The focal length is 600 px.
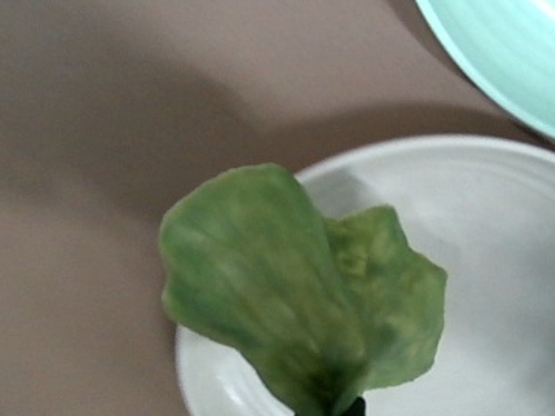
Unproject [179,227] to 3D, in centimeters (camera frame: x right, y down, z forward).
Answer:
(-2.2, 0.5, 14.2)

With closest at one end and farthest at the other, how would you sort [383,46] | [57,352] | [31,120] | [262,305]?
[262,305]
[383,46]
[31,120]
[57,352]

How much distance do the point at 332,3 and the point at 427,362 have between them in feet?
0.38

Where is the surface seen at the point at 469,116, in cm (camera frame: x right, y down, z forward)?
(6.7, -3.2, 20.4)

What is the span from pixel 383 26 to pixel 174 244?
101 mm

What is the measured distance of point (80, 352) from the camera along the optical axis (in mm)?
263

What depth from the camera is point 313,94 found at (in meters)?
0.20

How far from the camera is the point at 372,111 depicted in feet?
0.68

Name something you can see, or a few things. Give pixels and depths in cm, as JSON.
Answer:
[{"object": "pale plate", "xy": [549, 312], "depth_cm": 23.8}, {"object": "lettuce", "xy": [304, 295], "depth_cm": 13.5}]

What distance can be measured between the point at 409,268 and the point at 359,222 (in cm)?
1.6

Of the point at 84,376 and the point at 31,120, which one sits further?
the point at 84,376

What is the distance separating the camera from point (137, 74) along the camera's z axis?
20.7 cm

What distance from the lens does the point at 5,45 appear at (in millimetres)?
206

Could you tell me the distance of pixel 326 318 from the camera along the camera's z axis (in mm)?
135

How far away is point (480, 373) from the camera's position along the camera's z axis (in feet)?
0.84

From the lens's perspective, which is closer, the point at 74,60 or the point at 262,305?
the point at 262,305

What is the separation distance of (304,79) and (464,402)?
0.544 feet

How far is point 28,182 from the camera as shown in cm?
22.8
